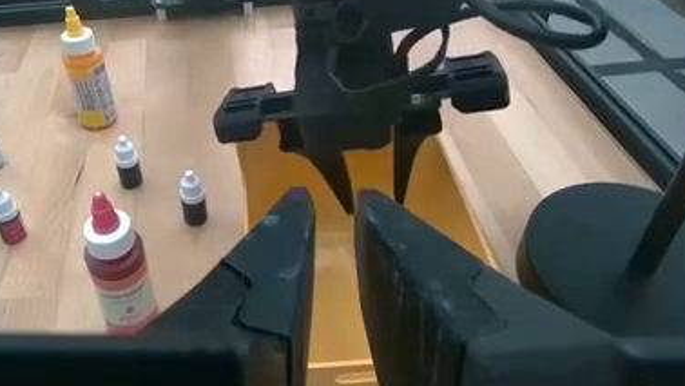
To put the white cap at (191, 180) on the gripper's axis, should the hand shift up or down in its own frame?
down
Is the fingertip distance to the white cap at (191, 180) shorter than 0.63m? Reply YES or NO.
YES
